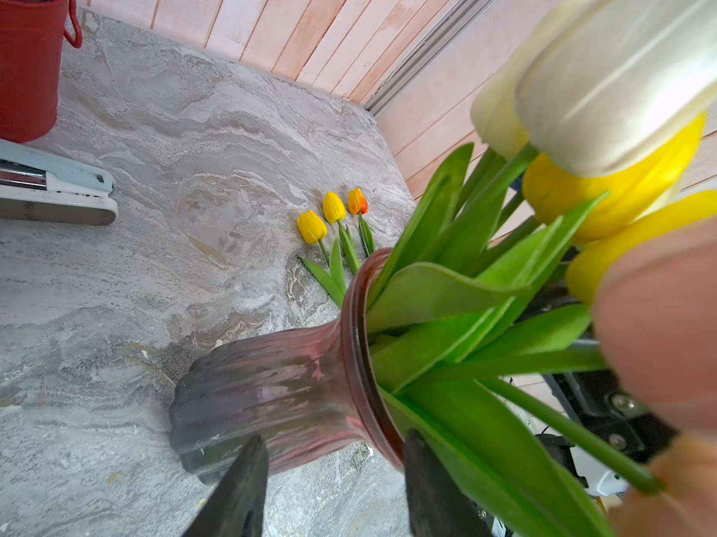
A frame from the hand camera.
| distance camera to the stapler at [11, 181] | 7.4 in. |
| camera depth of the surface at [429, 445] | 3.4 in. |
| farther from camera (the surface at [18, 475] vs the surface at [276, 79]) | The surface at [276, 79]. |
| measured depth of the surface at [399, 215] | 26.8 in. |
